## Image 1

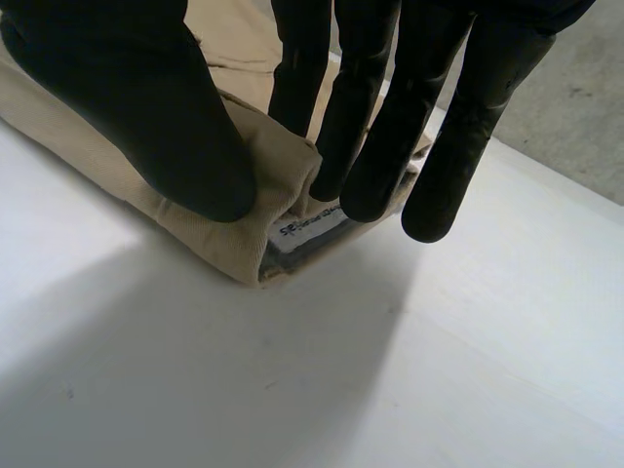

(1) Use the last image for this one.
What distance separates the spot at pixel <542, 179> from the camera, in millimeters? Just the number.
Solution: 525
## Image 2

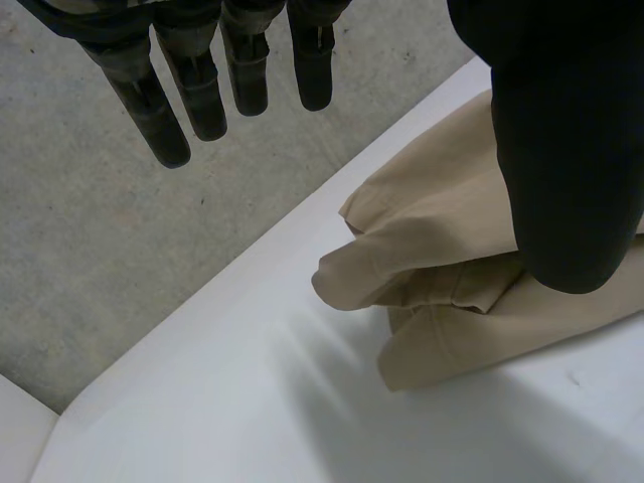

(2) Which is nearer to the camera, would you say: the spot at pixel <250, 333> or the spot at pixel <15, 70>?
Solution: spot at pixel <250, 333>
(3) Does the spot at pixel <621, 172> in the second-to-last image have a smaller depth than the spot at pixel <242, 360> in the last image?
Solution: No
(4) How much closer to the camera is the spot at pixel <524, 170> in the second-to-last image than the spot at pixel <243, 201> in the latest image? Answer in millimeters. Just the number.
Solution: 87
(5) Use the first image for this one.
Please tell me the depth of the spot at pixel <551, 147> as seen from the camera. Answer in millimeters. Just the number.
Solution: 584
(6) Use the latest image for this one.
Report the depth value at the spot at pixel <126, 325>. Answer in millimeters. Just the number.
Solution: 585
